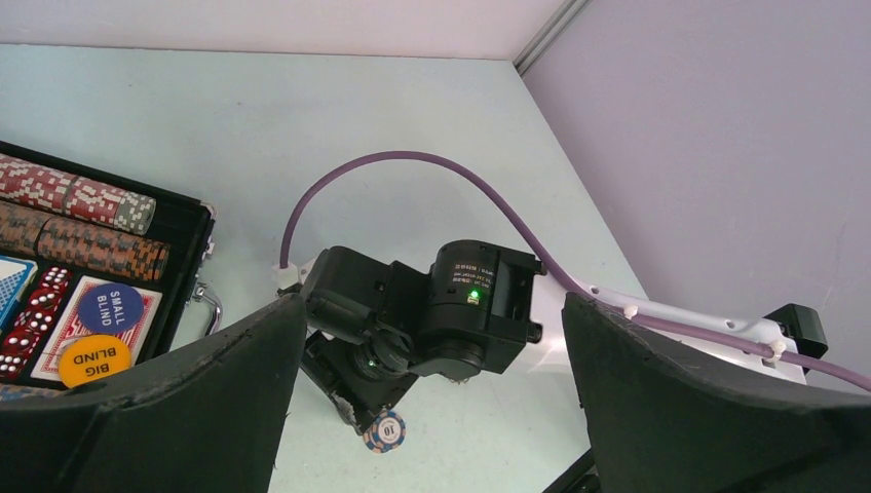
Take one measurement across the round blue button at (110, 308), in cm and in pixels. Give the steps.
Physical size ~ 4.6 cm
Edge pixels: (110, 283), (110, 334)
Size in pixels = 334 - 283 = 51 px
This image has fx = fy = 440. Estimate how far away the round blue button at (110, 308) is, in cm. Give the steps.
Distance from the camera = focal length * physical size / size in pixels = 440 * 4.6 / 51 = 39.7 cm
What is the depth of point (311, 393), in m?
0.473
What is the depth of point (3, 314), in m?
0.355
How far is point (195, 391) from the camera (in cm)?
8.1
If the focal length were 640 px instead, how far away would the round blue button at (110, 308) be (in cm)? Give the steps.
Distance from the camera = focal length * physical size / size in pixels = 640 * 4.6 / 51 = 57.7 cm
